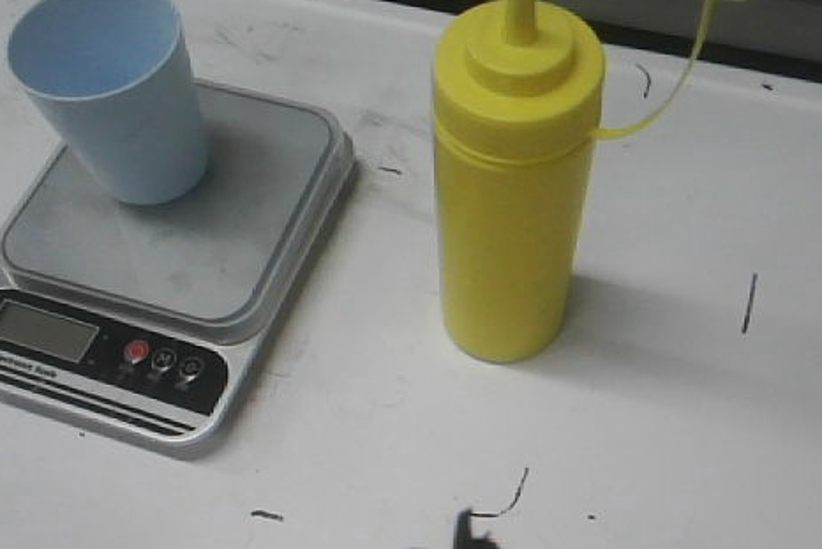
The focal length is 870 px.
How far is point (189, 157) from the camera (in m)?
0.424
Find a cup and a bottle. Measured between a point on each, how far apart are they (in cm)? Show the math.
Cup: pixel (96, 53), depth ≈ 41.1 cm
Bottle: pixel (519, 62), depth ≈ 28.7 cm
Difference across the image ≈ 19.3 cm
Depth difference = 41.1 − 28.7 = 12.4 cm
Distance = √(difference across the image² + depth difference²) = √(19.3² + 12.4²) = 22.9 cm
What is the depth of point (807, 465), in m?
0.403
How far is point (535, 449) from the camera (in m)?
0.410
